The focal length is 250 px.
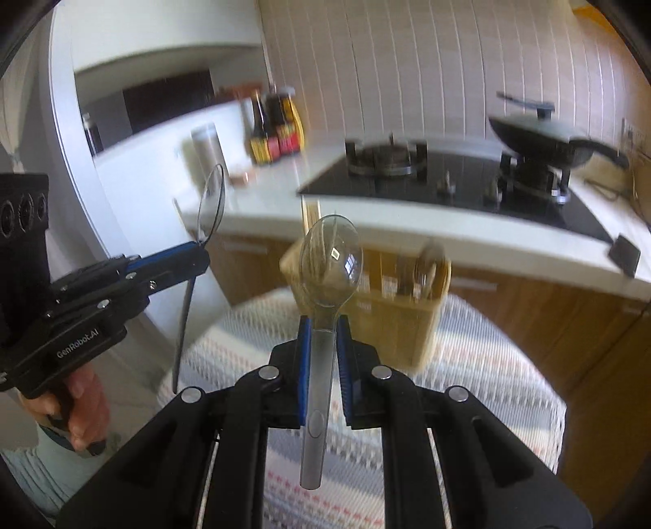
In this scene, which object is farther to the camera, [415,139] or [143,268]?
[415,139]

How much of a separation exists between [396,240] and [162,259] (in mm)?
336

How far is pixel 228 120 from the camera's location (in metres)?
0.693

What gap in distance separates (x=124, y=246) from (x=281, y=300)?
432mm

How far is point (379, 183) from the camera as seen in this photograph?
0.519 meters

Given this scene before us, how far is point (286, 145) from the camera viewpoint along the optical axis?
2.715ft

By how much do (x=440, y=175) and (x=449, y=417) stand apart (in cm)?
58.0

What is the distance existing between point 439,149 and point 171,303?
0.981m

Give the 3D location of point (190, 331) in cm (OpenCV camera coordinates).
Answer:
(-43.9, 21.9, 71.3)

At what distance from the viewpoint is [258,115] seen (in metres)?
0.717

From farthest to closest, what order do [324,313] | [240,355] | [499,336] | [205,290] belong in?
[205,290] > [240,355] > [499,336] > [324,313]

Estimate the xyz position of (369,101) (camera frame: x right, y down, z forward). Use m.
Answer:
(0.161, -0.589, 0.758)

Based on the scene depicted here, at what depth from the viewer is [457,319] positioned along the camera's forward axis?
343 mm

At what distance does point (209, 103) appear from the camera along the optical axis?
751mm

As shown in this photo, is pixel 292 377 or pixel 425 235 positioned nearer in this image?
pixel 292 377

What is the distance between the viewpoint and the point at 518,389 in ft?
0.749

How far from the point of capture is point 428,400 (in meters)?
0.068

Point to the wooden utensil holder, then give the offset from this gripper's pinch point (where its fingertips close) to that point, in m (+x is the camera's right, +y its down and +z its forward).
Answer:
(391, 301), offset (0.061, -0.002, 0.096)
